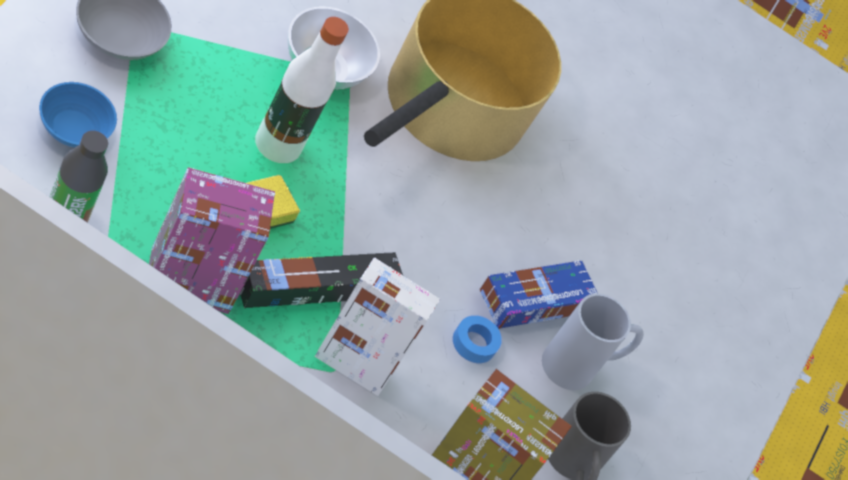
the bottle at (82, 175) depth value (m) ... 2.40
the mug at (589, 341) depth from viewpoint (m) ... 2.54
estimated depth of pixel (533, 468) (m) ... 2.37
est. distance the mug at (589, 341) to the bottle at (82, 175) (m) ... 0.62
